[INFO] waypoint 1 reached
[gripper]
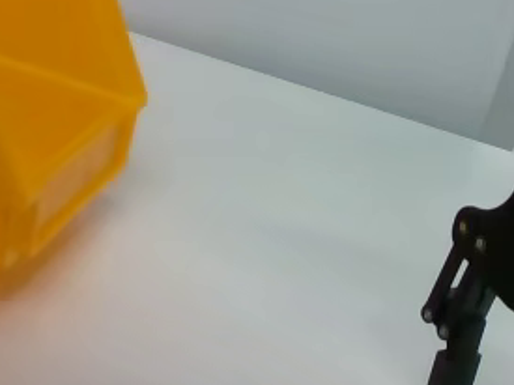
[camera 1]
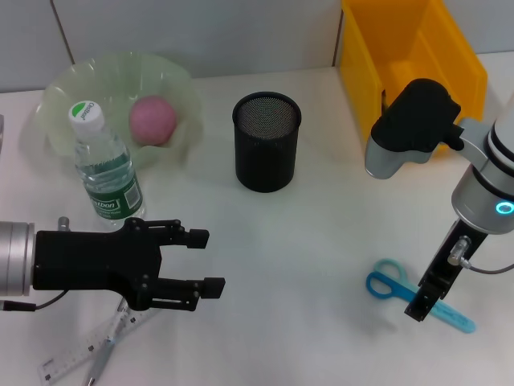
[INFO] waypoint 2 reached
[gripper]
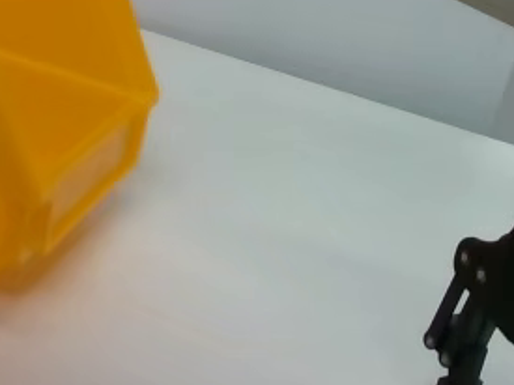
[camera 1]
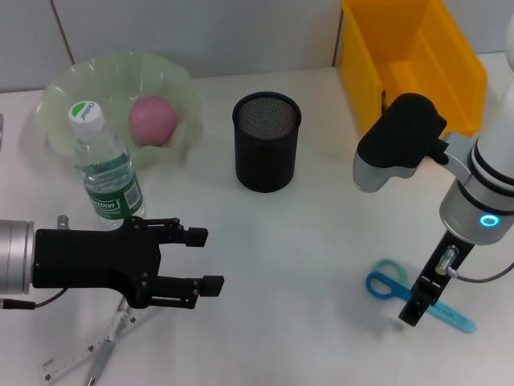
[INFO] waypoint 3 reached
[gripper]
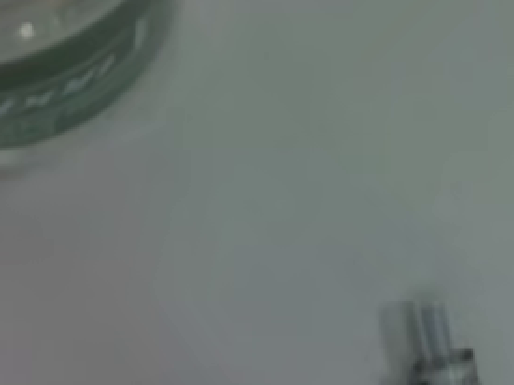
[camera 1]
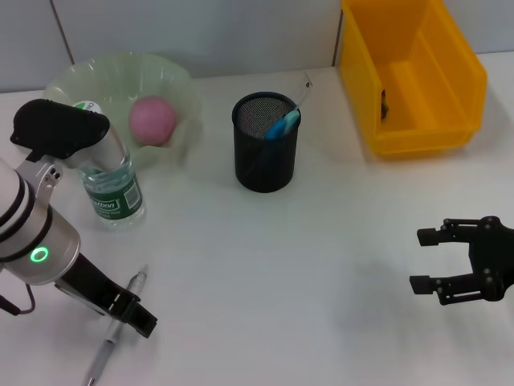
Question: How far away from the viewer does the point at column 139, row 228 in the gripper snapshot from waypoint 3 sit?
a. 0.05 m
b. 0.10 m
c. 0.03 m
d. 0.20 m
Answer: d.

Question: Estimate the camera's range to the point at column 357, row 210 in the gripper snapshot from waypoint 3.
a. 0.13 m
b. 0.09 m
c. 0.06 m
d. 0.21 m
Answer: d.

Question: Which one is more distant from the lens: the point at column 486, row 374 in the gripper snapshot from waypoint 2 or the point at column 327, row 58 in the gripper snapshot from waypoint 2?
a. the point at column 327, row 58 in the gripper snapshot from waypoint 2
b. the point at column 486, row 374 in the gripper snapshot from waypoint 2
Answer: a.

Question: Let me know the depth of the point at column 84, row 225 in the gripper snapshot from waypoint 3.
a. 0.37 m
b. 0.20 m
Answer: b.

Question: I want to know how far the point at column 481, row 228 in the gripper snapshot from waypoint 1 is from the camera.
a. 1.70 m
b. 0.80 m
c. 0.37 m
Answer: c.

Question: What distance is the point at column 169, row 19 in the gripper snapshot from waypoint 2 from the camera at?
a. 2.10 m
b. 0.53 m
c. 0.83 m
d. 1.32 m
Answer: c.

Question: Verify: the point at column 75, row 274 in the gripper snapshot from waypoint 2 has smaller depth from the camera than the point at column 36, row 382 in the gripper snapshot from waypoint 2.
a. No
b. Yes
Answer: a.

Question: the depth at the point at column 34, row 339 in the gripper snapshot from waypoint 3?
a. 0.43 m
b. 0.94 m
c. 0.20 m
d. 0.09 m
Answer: c.

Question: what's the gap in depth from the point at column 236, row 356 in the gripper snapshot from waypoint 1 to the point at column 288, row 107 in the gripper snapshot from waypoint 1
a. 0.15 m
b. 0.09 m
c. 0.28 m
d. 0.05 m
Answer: c.

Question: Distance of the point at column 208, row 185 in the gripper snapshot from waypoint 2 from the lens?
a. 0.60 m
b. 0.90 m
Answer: a.

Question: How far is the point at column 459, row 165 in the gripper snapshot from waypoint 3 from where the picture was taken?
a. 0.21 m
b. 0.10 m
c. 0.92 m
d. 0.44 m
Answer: a.

